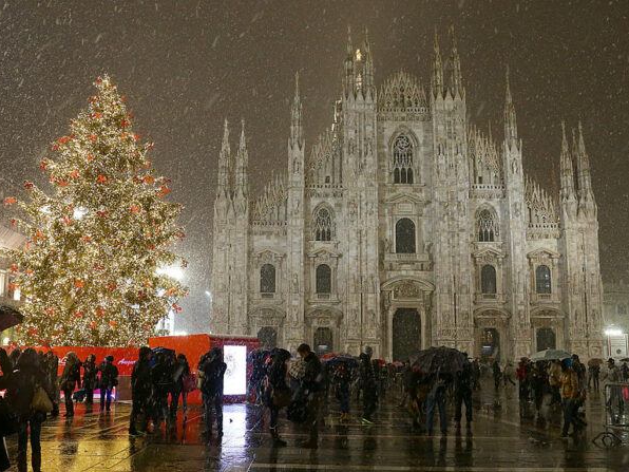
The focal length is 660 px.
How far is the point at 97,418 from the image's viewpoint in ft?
46.6

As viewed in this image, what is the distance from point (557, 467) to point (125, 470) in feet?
19.1

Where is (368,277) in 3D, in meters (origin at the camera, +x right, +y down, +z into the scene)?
(3.48, 2.64, 42.74)

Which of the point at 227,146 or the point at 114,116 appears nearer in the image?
the point at 114,116

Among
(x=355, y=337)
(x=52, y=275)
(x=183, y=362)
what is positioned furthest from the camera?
(x=355, y=337)

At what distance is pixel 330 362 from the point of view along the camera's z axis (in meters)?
16.2

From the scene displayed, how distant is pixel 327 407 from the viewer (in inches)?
777

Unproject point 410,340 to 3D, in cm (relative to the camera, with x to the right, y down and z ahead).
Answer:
(630, 691, 4408)

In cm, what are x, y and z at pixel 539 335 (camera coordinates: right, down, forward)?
(1485, 655, 4436)

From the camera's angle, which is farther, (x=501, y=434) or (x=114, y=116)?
(x=114, y=116)

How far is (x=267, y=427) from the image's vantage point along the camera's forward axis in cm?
1336

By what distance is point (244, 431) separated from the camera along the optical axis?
12558 mm

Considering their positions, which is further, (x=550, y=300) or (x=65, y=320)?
(x=550, y=300)

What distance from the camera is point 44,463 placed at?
28.5 feet

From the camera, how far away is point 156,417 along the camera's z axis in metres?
12.1

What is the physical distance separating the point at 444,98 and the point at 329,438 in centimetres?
3670

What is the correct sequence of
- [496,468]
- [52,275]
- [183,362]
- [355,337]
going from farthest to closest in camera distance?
[355,337]
[52,275]
[183,362]
[496,468]

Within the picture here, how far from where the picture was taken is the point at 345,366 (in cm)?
1557

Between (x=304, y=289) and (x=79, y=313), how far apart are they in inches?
955

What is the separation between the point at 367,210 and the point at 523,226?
33.6 ft

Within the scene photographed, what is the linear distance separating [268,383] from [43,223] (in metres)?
11.7

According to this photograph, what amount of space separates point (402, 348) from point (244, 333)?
10567mm

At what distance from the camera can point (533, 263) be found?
44.6 meters
